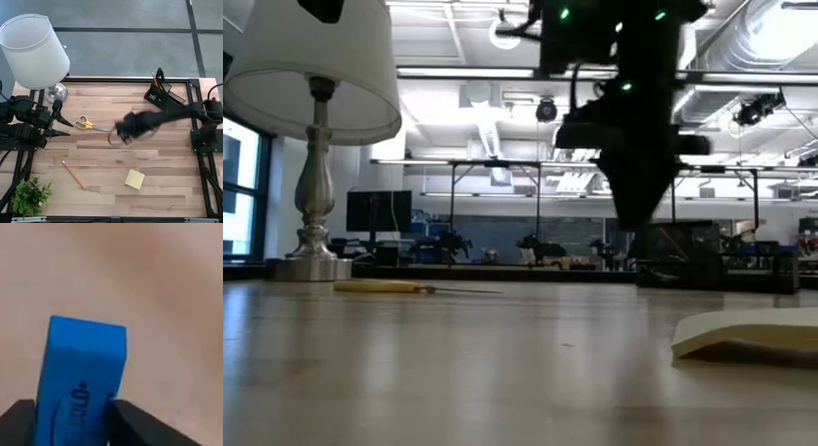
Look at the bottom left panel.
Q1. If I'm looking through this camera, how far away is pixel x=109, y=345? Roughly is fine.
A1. 10 cm

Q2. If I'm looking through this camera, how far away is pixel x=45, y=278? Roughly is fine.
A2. 17 cm

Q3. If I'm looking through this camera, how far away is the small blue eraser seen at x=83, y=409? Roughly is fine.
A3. 10 cm

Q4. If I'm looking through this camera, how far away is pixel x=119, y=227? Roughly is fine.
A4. 18 cm

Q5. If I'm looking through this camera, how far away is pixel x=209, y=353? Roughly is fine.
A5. 20 cm

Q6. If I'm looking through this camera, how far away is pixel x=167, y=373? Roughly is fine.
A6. 19 cm

